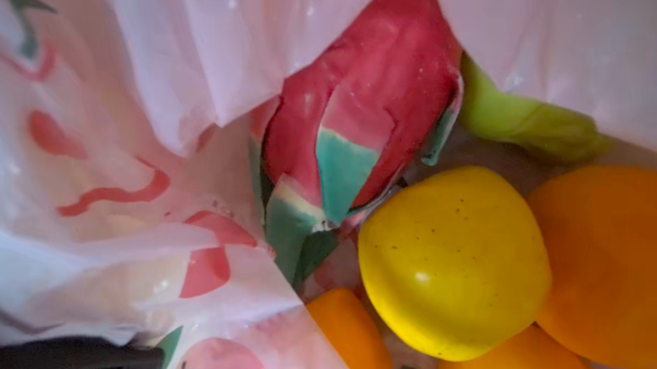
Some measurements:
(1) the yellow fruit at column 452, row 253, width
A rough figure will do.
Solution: 68 mm
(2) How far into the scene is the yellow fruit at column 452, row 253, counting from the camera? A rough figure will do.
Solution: 134 mm
